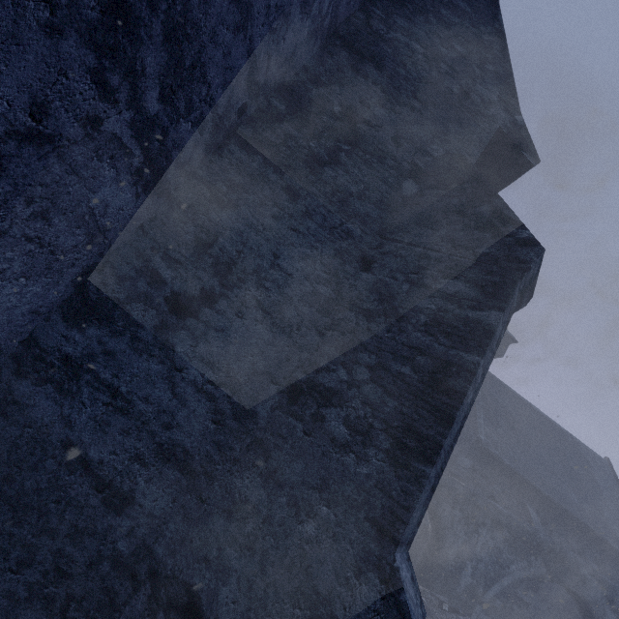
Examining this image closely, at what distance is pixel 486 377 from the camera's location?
22328mm

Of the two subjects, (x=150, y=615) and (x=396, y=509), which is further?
(x=150, y=615)

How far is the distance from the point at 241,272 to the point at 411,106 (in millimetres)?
3069

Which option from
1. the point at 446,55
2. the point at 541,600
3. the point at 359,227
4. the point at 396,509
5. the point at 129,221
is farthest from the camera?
the point at 541,600

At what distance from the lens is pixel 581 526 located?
17.4m

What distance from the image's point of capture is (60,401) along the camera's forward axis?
2.57 metres

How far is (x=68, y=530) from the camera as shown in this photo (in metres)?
2.40

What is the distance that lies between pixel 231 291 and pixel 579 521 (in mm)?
23881

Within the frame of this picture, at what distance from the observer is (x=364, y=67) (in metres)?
3.93

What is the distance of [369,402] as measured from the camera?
98.0 inches

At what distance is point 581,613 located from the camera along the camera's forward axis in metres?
12.6

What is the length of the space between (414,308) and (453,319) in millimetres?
340

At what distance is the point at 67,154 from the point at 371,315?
2530 mm

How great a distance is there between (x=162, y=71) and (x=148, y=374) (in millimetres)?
2323

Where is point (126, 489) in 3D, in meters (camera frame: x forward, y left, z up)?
(2.52, 1.49, -1.47)

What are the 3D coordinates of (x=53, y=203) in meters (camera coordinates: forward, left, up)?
(2.03, 1.68, 0.70)

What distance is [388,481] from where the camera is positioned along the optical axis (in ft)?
7.06

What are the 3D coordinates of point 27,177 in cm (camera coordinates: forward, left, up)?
(178, 162, 76)

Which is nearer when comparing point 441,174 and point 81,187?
point 81,187

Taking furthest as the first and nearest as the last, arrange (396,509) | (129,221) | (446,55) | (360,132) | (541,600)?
1. (541,600)
2. (446,55)
3. (360,132)
4. (129,221)
5. (396,509)

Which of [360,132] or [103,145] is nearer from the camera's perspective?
[103,145]

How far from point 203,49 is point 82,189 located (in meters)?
1.36

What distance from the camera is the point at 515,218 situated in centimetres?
288
